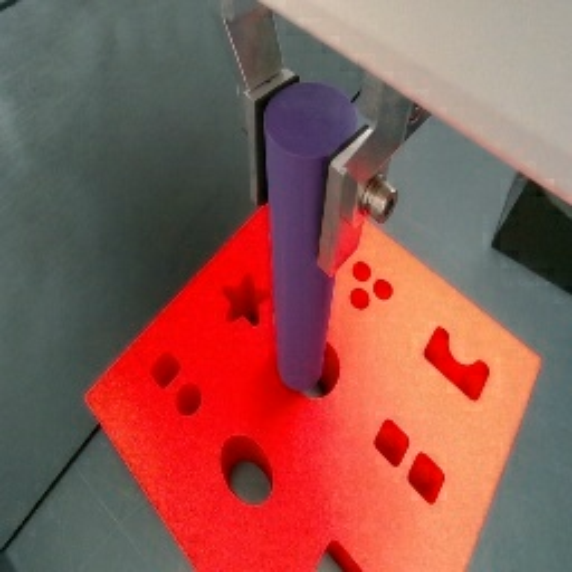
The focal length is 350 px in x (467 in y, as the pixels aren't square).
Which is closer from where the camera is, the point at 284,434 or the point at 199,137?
the point at 284,434

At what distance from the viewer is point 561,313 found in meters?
0.324

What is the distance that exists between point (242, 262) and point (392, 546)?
18.0cm

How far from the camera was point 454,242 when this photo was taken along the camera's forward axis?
1.181 ft

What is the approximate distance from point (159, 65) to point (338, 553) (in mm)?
313

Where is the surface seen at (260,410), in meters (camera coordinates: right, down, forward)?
(-0.013, 0.061, 0.233)

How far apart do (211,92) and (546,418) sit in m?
0.360

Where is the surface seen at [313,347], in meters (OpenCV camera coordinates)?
(0.020, 0.025, 0.201)

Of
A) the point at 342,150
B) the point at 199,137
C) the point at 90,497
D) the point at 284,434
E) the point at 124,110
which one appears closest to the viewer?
the point at 342,150

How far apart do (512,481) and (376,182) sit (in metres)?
0.246

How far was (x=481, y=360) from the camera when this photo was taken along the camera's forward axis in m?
0.250

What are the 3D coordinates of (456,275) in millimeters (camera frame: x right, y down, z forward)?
(174, -9, 341)

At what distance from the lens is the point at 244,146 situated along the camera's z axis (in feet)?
1.158

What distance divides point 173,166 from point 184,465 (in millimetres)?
190

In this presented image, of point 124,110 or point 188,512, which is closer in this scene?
point 188,512

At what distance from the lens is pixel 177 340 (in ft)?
0.834

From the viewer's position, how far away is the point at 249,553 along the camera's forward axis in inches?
7.77

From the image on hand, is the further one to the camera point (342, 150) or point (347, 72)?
point (347, 72)

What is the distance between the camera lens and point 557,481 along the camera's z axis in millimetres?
262

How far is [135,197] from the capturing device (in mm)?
288

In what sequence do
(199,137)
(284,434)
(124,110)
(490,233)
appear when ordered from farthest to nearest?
(490,233) > (199,137) > (124,110) > (284,434)

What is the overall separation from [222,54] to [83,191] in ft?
0.536

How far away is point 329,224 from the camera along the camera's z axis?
0.126 m
